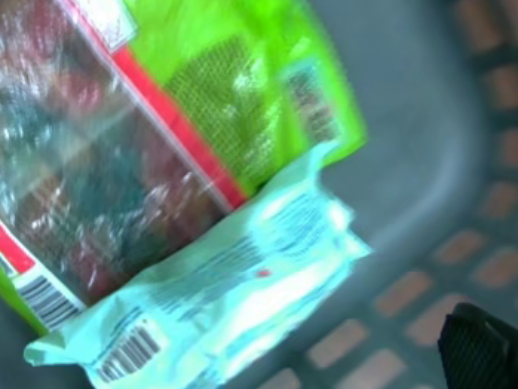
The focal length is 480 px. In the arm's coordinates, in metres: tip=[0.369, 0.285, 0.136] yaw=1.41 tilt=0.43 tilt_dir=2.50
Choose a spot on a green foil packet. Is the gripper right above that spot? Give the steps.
Green foil packet: pixel (175, 85)
Spot straight below the gripper: (152, 225)
Offset right in the picture ~ 0.009 m
Offset up in the picture ~ 0.055 m
Picture right, in the arm's axes = (cos(yaw), sin(yaw)) = (cos(1.41), sin(1.41)) = (0.160, 0.987)
Picture up, in the arm's axes = (-sin(yaw), cos(yaw)) = (-0.987, 0.160)
Move = offset right * picture right + offset up * picture up = 0.009 * (0.160, 0.987) + 0.055 * (-0.987, 0.160) = (-0.053, 0.018) m
Target = tip + move = (0.369, 0.285) + (-0.053, 0.018) = (0.316, 0.303) m
Distance to move = sqrt((-0.053)**2 + 0.018**2) = 0.056 m
Lined up (within 0.02 m)? 0.056 >= 0.02, so no
